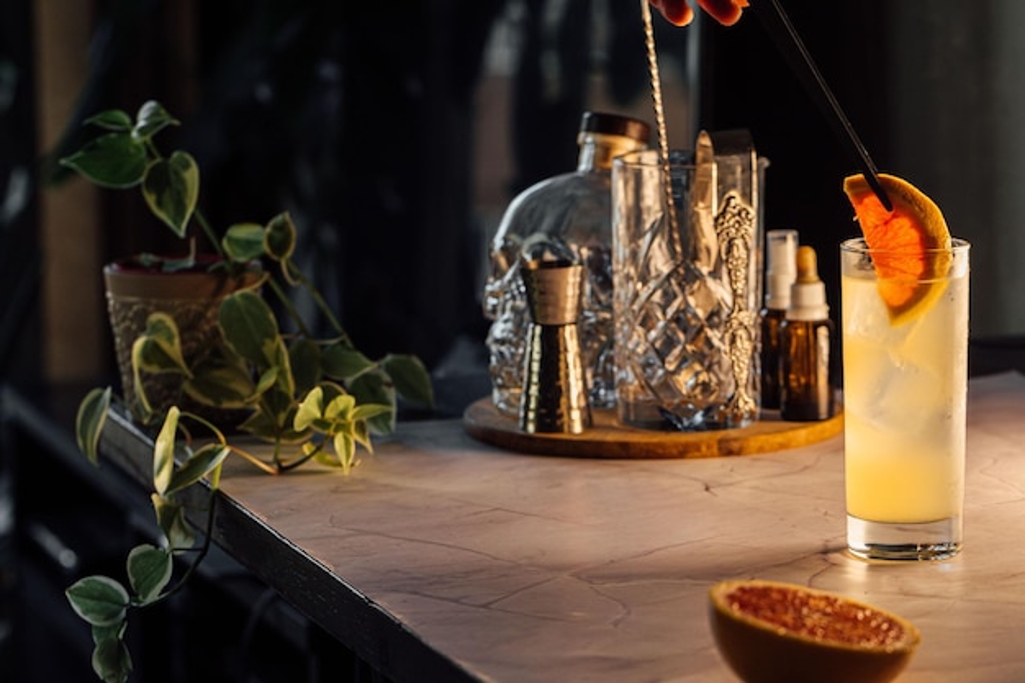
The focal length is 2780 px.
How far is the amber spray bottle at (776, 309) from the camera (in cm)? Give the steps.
Edges: (783, 230), (773, 409)
Actual span ≈ 10.9 cm
Span in the image = sqrt((783 - 773)^2 + (409 - 230)^2) = 179 px
Distance from the camera = focal length * actual span / span in the image = 2780 * 10.9 / 179 = 169.3 cm
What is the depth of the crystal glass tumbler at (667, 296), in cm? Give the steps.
Edges: (682, 155), (681, 430)
Actual span ≈ 16.3 cm
Span in the image = sqrt((682 - 681)^2 + (430 - 155)^2) = 275 px
Distance from the camera = focal length * actual span / span in the image = 2780 * 16.3 / 275 = 164.8 cm
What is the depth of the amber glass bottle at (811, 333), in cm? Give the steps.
Edges: (808, 245), (807, 421)
Actual span ≈ 10.6 cm
Span in the image = sqrt((808 - 807)^2 + (421 - 245)^2) = 176 px
Distance from the camera = focal length * actual span / span in the image = 2780 * 10.6 / 176 = 167.4 cm
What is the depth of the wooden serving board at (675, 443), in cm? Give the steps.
Edges: (462, 427), (840, 431)
Actual span ≈ 22.1 cm
Span in the image = sqrt((840 - 462)^2 + (431 - 427)^2) = 378 px
Distance from the camera = focal length * actual span / span in the image = 2780 * 22.1 / 378 = 162.5 cm
